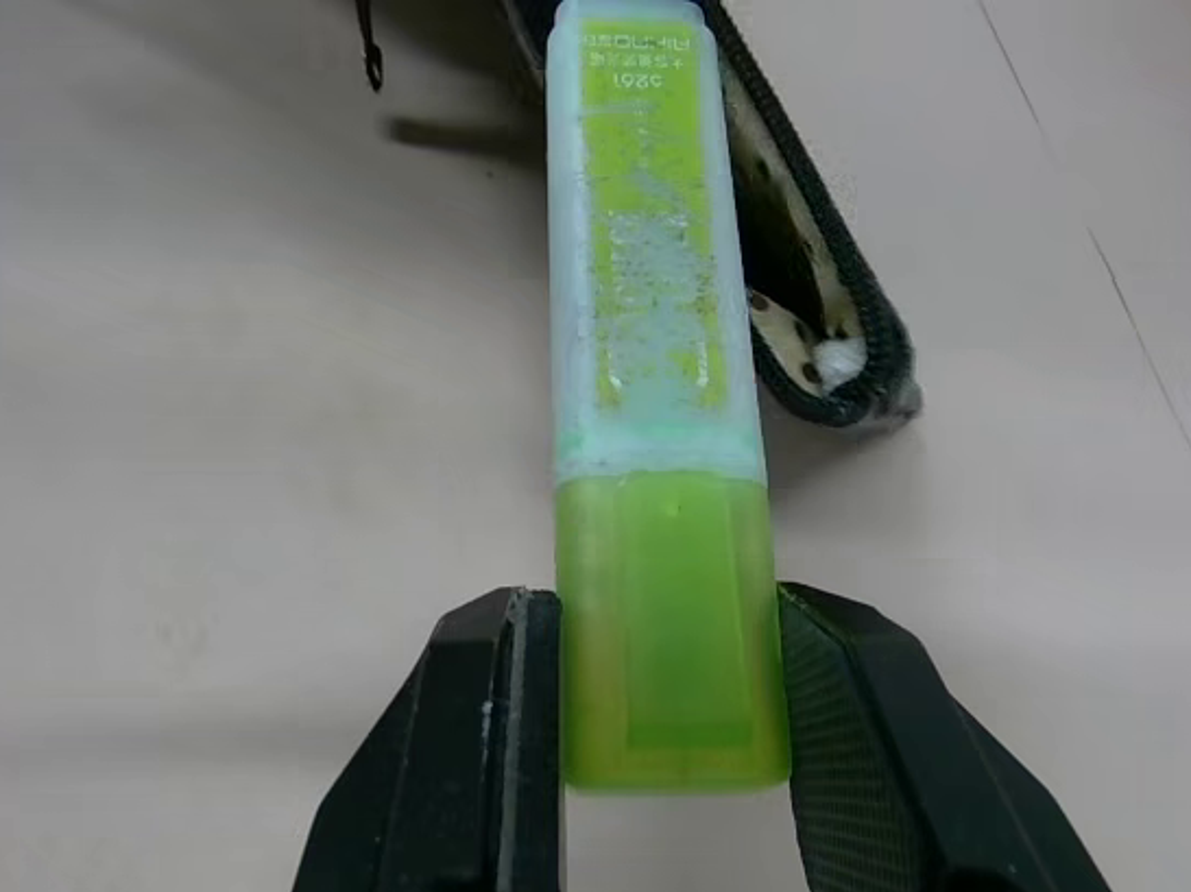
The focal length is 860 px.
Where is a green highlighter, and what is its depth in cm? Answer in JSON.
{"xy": [672, 648], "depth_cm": 8.7}
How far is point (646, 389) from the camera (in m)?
0.099
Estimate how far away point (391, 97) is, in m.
0.239
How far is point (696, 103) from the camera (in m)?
0.113
